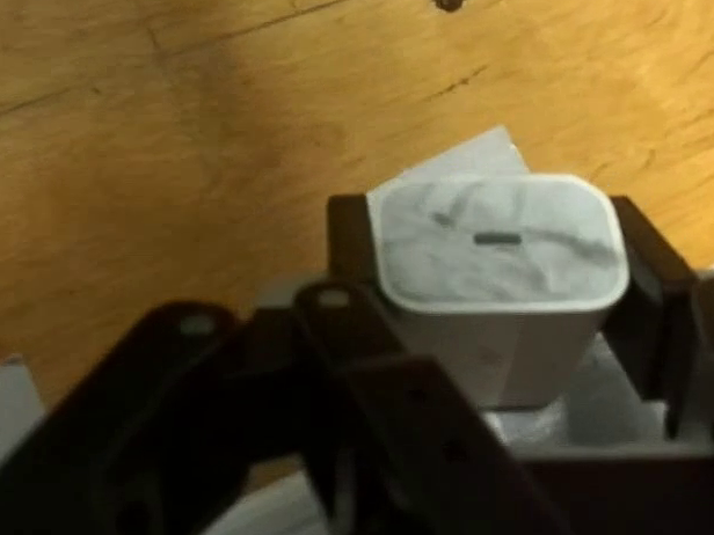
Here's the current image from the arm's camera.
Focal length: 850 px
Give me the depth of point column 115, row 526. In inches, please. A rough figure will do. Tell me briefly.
Measured from the camera, point column 115, row 526 is 3 in away.
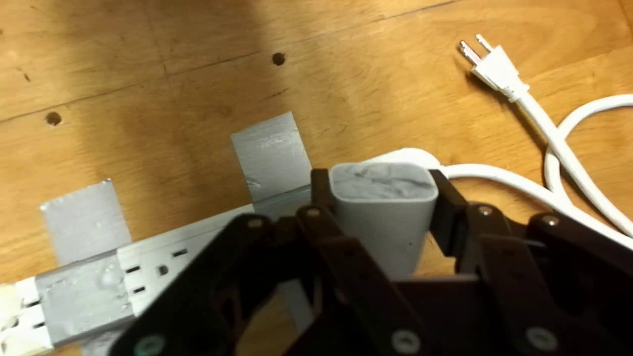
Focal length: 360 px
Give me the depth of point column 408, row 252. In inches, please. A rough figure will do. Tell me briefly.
Measured from the camera, point column 408, row 252 is 6 in away.
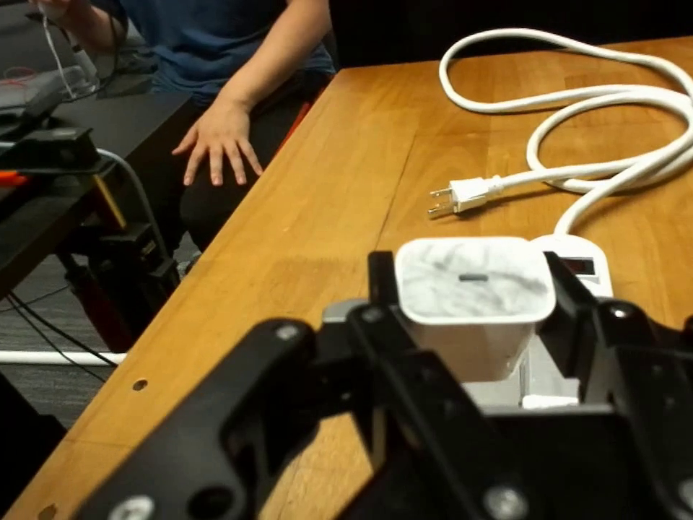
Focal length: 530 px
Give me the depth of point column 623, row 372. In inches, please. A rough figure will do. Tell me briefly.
Measured from the camera, point column 623, row 372 is 4 in away.
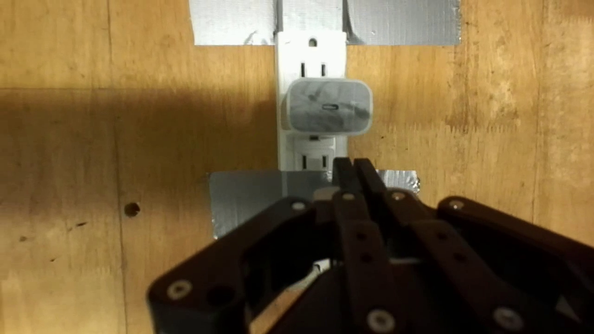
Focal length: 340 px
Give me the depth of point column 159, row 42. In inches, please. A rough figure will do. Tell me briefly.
Measured from the camera, point column 159, row 42 is 9 in away.
